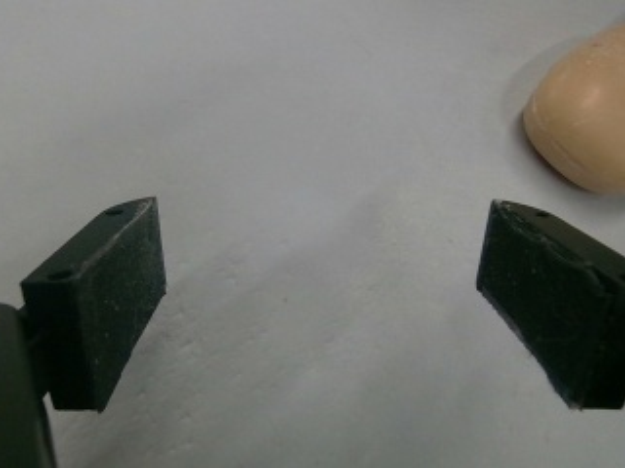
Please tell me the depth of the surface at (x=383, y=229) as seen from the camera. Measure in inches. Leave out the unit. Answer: 5.5
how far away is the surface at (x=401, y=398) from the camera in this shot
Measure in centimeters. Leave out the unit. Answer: 12.0
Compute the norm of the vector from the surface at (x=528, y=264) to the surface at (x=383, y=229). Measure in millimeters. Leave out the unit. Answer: 60
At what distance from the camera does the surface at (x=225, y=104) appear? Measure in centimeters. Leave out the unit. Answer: 14.9
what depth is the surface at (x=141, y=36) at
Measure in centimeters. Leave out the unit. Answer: 15.4
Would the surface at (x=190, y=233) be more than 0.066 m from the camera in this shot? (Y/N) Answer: Y
